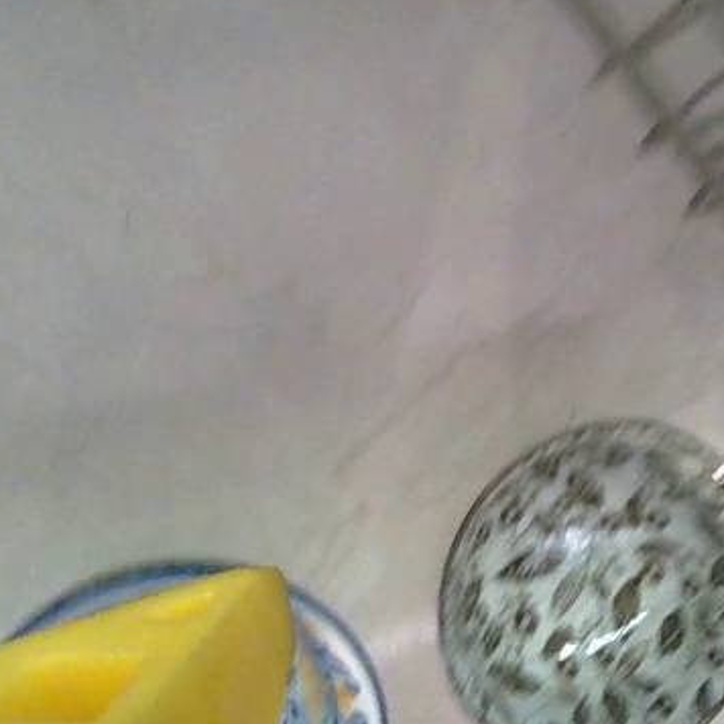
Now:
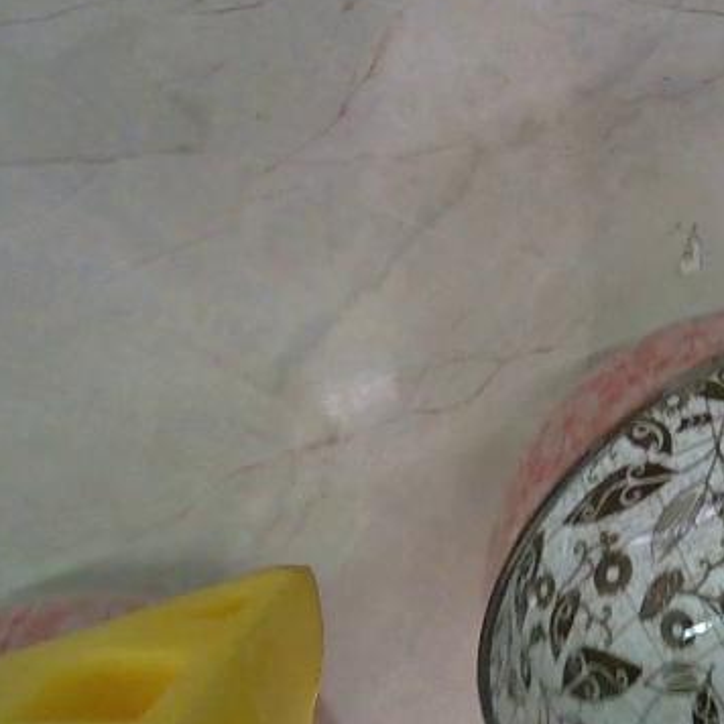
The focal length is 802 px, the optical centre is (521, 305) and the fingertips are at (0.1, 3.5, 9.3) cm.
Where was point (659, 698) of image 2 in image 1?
[551, 702]
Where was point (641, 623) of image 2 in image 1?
[543, 656]
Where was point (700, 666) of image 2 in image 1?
[580, 689]
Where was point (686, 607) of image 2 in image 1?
[573, 651]
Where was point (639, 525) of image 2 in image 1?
[544, 591]
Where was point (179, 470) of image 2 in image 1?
[273, 524]
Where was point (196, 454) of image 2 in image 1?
[284, 514]
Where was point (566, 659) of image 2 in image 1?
[492, 662]
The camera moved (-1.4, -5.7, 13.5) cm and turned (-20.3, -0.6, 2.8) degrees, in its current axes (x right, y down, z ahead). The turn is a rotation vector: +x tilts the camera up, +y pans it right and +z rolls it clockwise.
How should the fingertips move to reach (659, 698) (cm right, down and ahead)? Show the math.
Same point in image 1: (551, 702)
Lens distortion: small
With the camera's turn undone = (551, 702) rotated by (20.3, 0.6, -2.8) degrees = (567, 388)
Shift in y = 388 - 698 = -310 px
Pixels from centre = 388 - 305 = 83 px
Depth = (focal length · move down - pixels from centre · move ahead) / shift = (802 · (-5.7) - 83 · 13.5) / (-310) = (-4571.4 - 1120.5) / (-310) = -5691.9 / (-310) = 18.4 cm
Right of the camera = (x - centre x) · depth / focal length = (659 - 521) · 18.4 / 802 = 3.2 cm
Down from the camera = (y - centre y) · depth / focal length = (698 - 305) · 18.4 / 802 = 9.0 cm
Offset = (right, down, depth) - fingertips = (3.2, 9.0, 18.4) - (0.1, 3.5, 9.3) = (3.1, 5.5, 9.1) cm
If I closed now, would that point be between the fingertips? no
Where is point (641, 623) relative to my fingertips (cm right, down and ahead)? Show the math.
Same point in image 1: (543, 656)
Lens distortion: small
With the camera's turn undone = (543, 656) rotated by (20.3, 0.6, -2.8) degrees = (558, 350)
Shift in y = 350 - 623 = -273 px
Pixels from centre = 350 - 305 = 45 px
Depth = (focal length · move down - pixels from centre · move ahead) / shift = (802 · (-5.7) - 45 · 13.5) / (-273) = (-4571.4 - 607.5) / (-273) = -5178.9 / (-273) = 19.0 cm
Right of the camera = (x - centre x) · depth / focal length = (641 - 521) · 19.0 / 802 = 2.8 cm
Down from the camera = (y - centre y) · depth / focal length = (623 - 305) · 19.0 / 802 = 7.5 cm
Offset = (right, down, depth) - fingertips = (2.8, 7.5, 19.0) - (0.1, 3.5, 9.3) = (2.7, 4.0, 9.7) cm
If I closed now, would that point be between the fingertips? no
